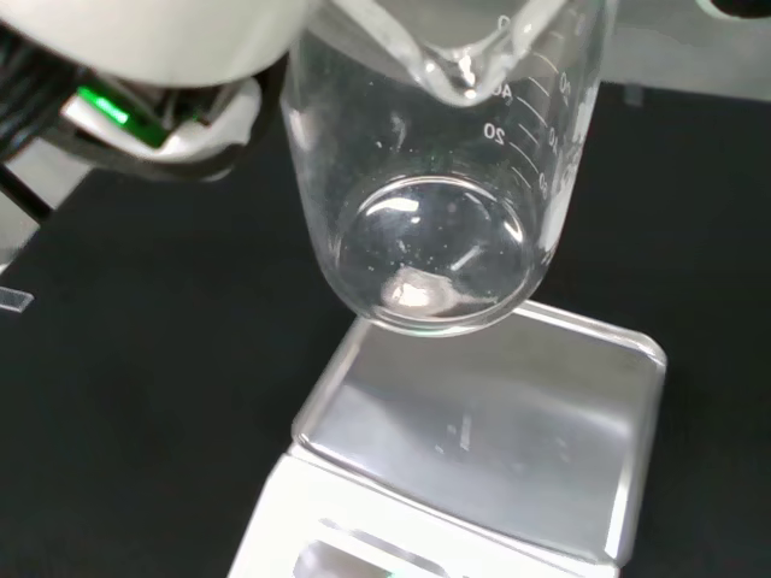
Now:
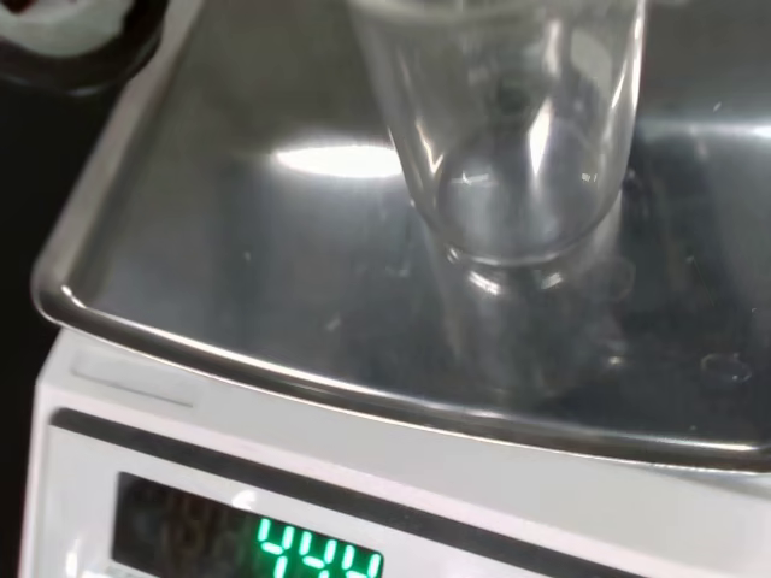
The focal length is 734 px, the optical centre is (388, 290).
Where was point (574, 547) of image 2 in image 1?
out of view
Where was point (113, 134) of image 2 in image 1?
[335, 369]
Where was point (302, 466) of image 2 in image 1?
[405, 543]
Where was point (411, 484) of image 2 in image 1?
[457, 558]
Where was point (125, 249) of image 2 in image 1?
[336, 424]
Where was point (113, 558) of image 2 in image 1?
out of view
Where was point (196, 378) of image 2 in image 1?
[359, 492]
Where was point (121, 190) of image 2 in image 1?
[335, 396]
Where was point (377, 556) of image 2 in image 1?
out of view
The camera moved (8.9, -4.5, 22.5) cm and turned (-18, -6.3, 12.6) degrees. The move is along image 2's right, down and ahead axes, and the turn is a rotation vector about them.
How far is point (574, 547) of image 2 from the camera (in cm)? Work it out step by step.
Same point in image 1: out of view, so can't triangulate
Depth ~ 16.2 cm
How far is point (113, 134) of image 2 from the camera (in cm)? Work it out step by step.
Same point in image 1: (335, 369)
Lens distortion: small
Without the rotation = (335, 369) rotated by (18, 6.3, -12.6) degrees = (409, 138)
Parallax in x = 409 - 113 = 296 px
Pixels from centre = 409 - 388 = 21 px
Depth = (focal length * move right - pixels from centre * move ahead) / parallax = (734 * 8.9 - 21 * 22.5) / 296 = (6532.6 - 472.5) / 296 = 6060.1 / 296 = 20.5 cm
